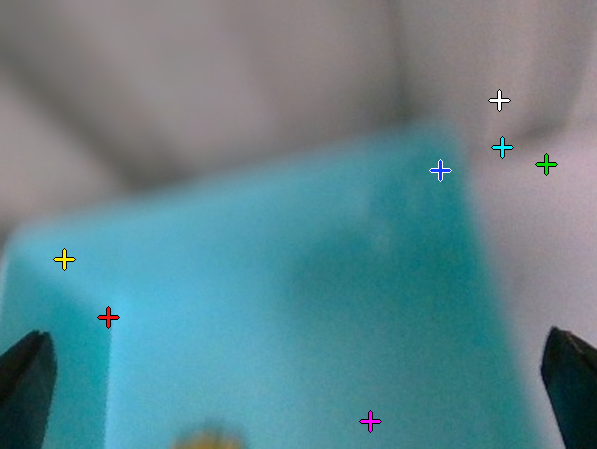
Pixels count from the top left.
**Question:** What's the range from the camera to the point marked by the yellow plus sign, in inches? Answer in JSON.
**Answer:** {"estimate_in": 13.9}

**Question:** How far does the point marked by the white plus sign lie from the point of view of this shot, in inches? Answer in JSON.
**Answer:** {"estimate_in": 13.3}

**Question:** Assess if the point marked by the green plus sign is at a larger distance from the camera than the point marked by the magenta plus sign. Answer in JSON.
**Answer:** {"estimate": true}

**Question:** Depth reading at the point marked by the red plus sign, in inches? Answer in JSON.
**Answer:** {"estimate_in": 15.9}

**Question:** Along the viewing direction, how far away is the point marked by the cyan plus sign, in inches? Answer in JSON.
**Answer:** {"estimate_in": 15.1}

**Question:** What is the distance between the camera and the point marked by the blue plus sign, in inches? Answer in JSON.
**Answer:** {"estimate_in": 12.0}

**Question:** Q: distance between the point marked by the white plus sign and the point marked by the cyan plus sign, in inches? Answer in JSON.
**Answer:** {"estimate_in": 2.1}

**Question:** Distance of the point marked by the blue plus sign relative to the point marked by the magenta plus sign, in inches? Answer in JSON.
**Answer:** {"estimate_in": 5.5}

